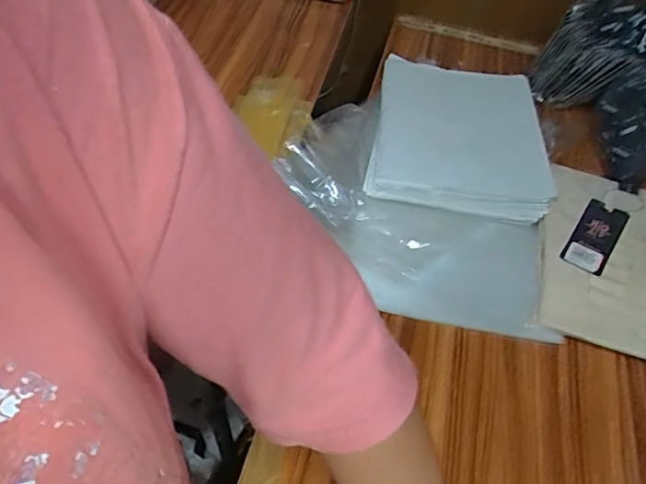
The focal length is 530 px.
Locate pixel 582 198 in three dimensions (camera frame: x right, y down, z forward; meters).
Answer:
(0.315, -0.053, 0.642)

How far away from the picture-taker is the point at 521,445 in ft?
1.773

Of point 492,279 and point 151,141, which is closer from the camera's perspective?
point 151,141

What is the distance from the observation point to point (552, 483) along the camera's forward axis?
0.534 meters

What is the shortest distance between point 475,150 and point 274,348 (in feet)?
1.738

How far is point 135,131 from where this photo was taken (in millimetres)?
161

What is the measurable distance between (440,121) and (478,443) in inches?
16.10

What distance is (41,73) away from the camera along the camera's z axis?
0.449 ft

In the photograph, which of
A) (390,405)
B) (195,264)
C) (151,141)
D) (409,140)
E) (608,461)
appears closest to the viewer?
(151,141)

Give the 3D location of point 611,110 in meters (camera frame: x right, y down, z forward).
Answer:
(0.372, -0.169, 0.682)

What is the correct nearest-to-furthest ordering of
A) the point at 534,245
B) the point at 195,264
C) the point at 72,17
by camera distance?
the point at 72,17 < the point at 195,264 < the point at 534,245

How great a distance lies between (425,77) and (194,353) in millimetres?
649

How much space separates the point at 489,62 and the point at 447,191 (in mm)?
397

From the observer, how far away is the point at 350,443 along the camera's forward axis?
279 millimetres

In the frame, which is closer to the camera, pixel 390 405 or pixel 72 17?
pixel 72 17

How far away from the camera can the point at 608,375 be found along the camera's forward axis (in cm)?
54.1

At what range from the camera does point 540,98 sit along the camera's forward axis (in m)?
0.787

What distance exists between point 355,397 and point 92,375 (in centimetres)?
14.7

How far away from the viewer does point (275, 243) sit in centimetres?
21.7

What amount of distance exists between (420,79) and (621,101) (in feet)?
0.868

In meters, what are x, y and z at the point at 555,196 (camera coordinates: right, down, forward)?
(0.283, -0.055, 0.644)

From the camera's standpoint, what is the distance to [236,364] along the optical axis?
0.239 metres

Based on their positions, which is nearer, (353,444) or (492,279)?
(353,444)
